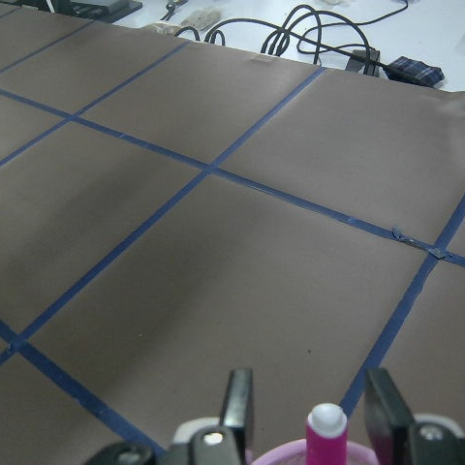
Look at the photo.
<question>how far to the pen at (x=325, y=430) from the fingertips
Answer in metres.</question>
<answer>Close to 0.015 m.</answer>
